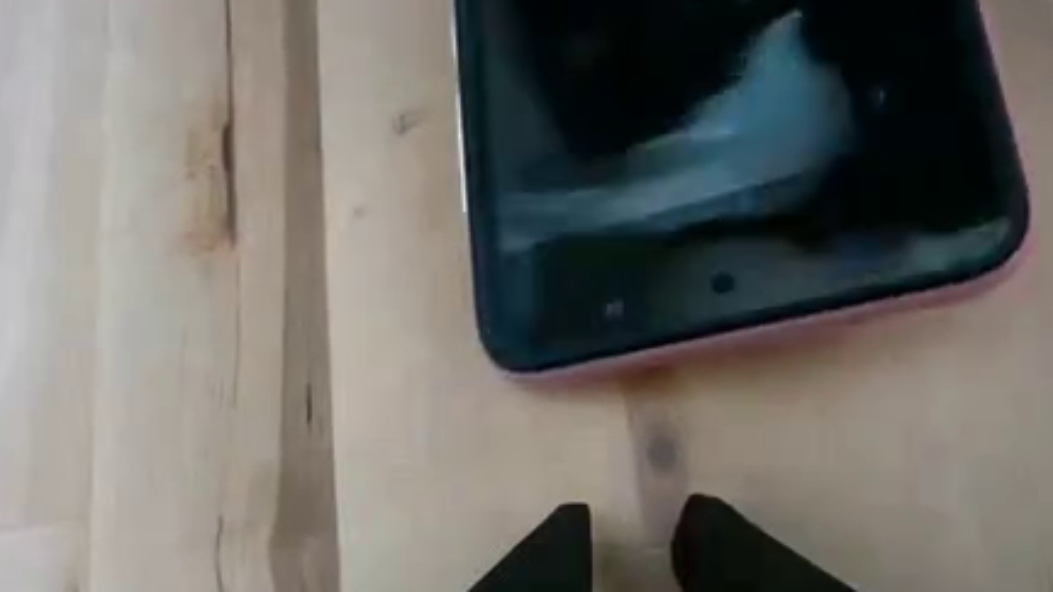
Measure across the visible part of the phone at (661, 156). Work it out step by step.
Actual size ≈ 7.3 cm
Endpoints: (466, 169), (1011, 134)
Size in the image = √((1011 - 466)² + (169 - 134)²) = 546 px
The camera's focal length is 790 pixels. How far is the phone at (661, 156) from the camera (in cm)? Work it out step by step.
Distance = focal length × actual size / size in the image = 790 × 7.3 / 546 = 10.6 cm
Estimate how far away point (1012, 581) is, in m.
0.10
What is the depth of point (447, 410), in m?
0.12
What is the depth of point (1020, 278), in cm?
10.8
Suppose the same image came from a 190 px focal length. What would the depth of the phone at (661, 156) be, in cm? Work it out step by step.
Distance = focal length × actual size / size in the image = 190 × 7.3 / 546 = 2.5 cm
